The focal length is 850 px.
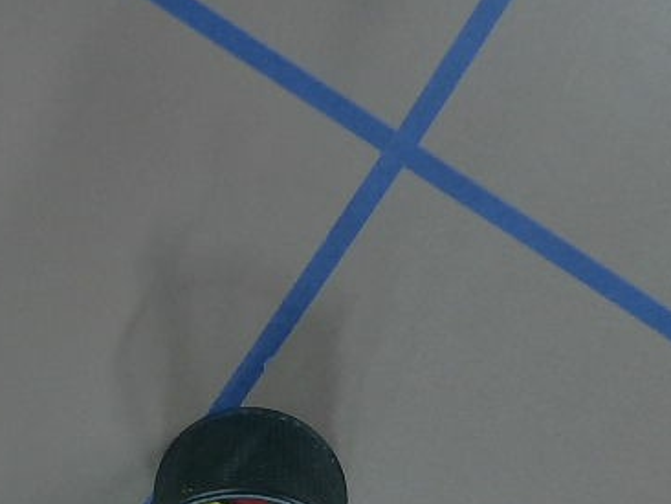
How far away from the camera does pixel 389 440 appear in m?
0.361

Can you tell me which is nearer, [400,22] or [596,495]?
[400,22]

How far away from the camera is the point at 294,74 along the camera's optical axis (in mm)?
342

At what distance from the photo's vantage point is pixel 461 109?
0.348m

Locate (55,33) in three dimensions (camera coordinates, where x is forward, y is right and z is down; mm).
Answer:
(333, -111, -87)

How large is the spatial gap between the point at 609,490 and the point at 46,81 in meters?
0.289

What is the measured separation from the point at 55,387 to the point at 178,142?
0.116 meters

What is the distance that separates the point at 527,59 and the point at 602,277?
92 mm

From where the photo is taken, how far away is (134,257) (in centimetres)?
34.5

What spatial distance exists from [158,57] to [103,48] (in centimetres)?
2.2

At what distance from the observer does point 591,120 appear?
35.2cm

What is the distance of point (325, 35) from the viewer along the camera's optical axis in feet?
1.119

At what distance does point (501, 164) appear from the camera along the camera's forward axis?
1.152ft

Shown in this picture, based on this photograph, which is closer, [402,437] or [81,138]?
[81,138]

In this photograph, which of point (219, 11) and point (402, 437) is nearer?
point (219, 11)

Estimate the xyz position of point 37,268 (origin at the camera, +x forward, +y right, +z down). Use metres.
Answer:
(0.343, -0.123, 0.006)

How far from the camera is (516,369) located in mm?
361

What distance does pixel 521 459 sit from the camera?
366mm

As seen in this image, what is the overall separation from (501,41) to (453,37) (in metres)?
0.018

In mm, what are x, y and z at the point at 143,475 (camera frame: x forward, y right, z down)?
(356, -82, 96)

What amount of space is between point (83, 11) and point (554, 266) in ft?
0.703
